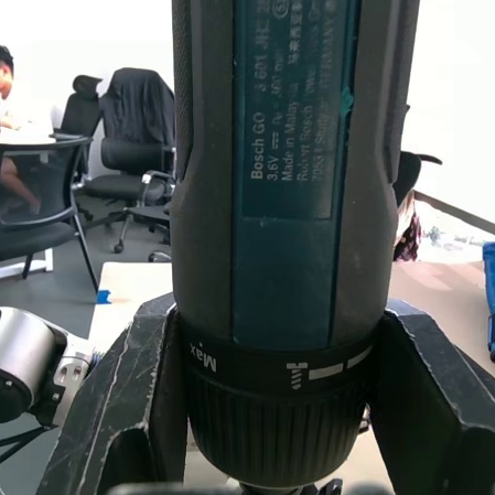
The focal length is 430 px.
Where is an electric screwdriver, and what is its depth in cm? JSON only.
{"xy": [292, 81], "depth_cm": 5.8}
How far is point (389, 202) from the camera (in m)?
0.066
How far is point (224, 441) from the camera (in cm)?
8.0
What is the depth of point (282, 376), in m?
0.069
